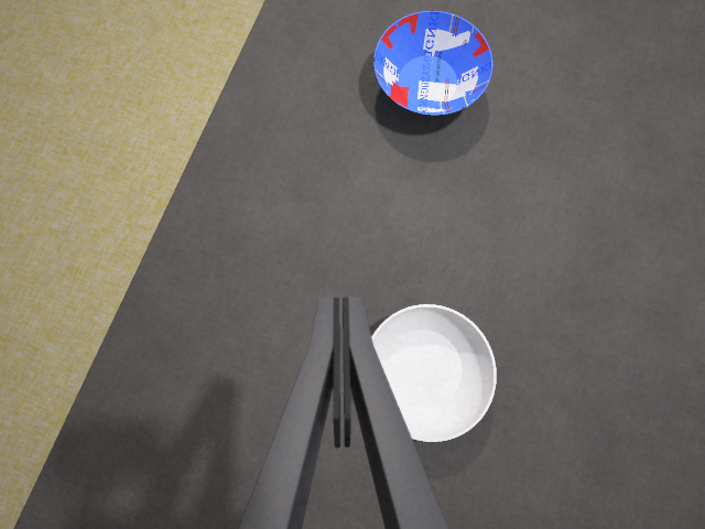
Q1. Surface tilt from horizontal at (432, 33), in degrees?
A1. 47°

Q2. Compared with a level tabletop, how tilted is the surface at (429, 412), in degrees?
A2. 38°

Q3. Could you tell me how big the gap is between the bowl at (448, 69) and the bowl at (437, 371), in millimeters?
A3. 154 millimetres

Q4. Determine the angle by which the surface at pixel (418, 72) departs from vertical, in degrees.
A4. 90°

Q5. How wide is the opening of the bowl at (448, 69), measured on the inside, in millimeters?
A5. 97 millimetres

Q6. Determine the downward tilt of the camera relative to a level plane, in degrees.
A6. 79°

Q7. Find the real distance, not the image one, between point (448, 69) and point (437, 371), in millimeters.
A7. 265 millimetres

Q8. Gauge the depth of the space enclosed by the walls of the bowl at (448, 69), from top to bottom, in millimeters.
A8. 25 millimetres

